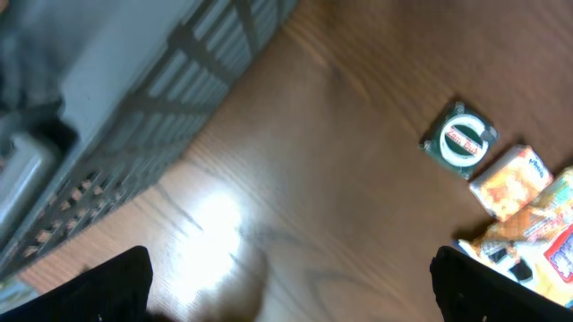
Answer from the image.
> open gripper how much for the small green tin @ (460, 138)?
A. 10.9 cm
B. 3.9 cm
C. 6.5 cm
C
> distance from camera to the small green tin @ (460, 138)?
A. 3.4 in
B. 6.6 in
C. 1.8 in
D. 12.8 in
D
